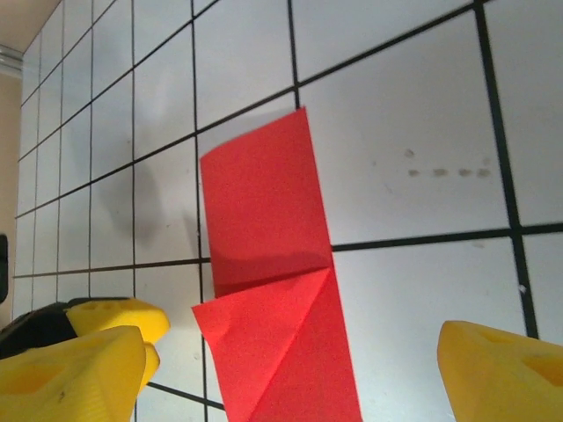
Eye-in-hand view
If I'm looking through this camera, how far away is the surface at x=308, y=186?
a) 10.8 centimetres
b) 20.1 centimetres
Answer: b
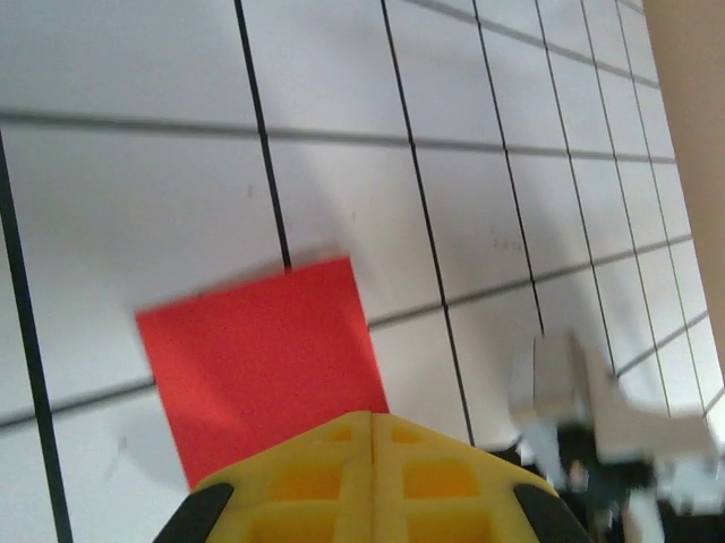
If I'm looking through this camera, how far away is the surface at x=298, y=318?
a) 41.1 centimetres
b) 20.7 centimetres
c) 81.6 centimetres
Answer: b
